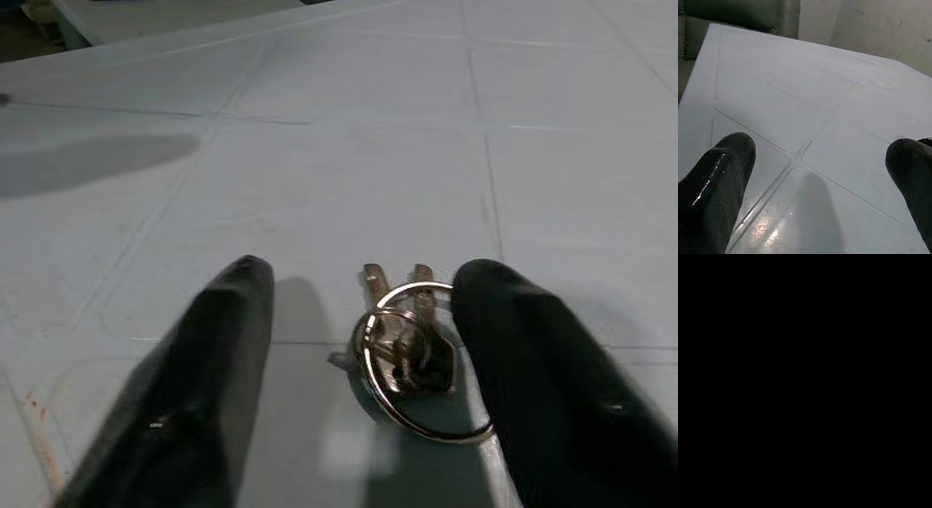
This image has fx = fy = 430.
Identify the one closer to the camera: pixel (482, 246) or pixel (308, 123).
Pixel (482, 246)
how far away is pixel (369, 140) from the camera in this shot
172 mm
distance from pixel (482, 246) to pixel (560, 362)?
72 mm
